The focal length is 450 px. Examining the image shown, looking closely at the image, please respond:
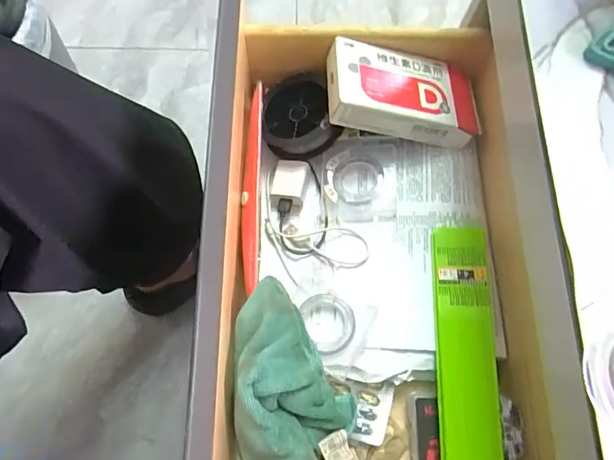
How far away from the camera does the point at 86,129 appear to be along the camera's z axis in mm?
326

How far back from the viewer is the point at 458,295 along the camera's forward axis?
0.39 metres

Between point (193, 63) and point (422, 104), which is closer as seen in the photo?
point (422, 104)

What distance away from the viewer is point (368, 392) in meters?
0.41

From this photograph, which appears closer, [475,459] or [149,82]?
[475,459]

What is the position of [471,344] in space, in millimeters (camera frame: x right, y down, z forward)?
(141, 97, 381)

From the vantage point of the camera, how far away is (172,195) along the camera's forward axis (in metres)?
0.45

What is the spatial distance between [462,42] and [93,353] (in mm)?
619

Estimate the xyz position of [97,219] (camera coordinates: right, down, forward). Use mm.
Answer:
(-160, -8, 341)

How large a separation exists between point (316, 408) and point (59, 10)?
33.61 inches

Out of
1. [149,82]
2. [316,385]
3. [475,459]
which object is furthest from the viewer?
[149,82]

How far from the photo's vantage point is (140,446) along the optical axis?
2.022 ft

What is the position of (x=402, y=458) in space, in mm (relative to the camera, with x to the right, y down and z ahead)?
(86, 204, 399)

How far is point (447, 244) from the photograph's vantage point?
16.26 inches

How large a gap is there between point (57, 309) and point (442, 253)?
0.56 m

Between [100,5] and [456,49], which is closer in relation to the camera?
[456,49]

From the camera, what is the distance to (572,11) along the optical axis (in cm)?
30.2

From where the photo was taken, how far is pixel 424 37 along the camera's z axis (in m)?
0.43

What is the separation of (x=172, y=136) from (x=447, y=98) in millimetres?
286

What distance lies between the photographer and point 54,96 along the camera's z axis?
11.22 inches

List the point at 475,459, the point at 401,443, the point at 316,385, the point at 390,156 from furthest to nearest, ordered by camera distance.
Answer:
the point at 390,156
the point at 401,443
the point at 475,459
the point at 316,385

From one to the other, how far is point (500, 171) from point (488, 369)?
0.18 meters

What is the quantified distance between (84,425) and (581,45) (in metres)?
0.70
